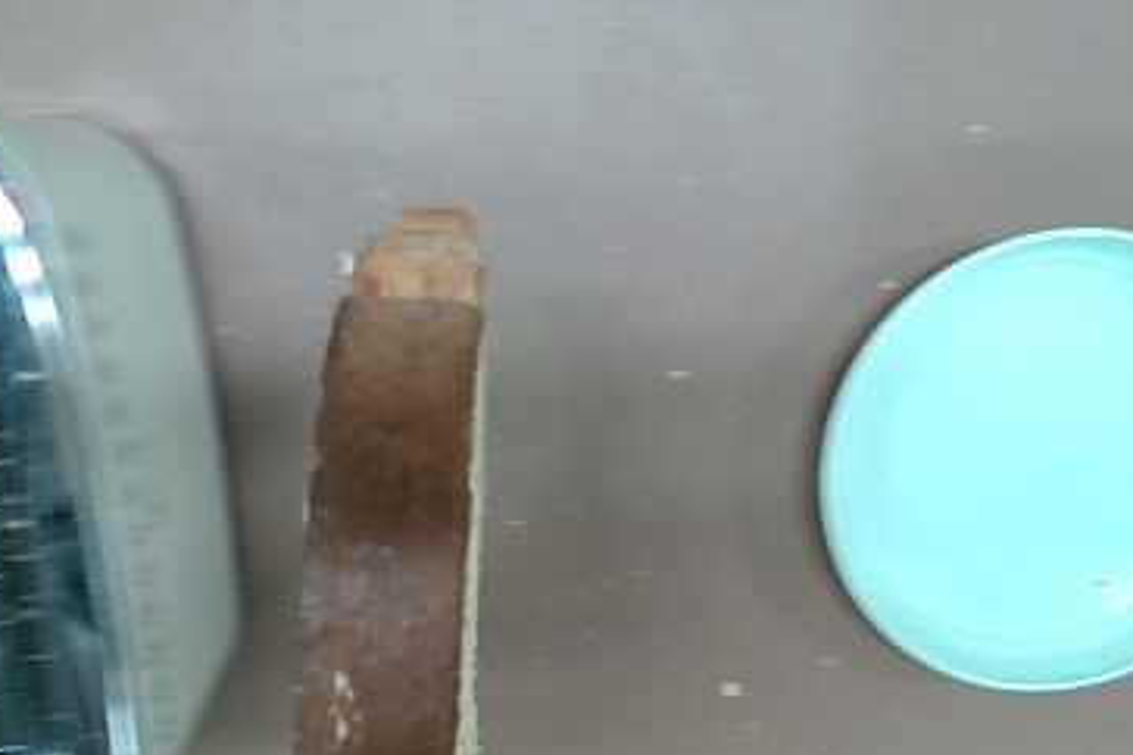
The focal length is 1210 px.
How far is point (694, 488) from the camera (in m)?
0.53
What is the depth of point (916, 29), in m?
0.49
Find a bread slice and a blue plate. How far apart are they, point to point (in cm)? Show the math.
Bread slice: at (385, 734), depth ≈ 14.1 cm
Blue plate: at (1065, 438), depth ≈ 51.7 cm
Offset in the image plane ≈ 27.0 cm
Depth offset = 51.7 - 14.1 = 37.6 cm
Total distance = √(offset in the image plane² + depth offset²) = √(27.0² + 37.6²) = 46.3 cm
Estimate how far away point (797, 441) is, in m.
0.52
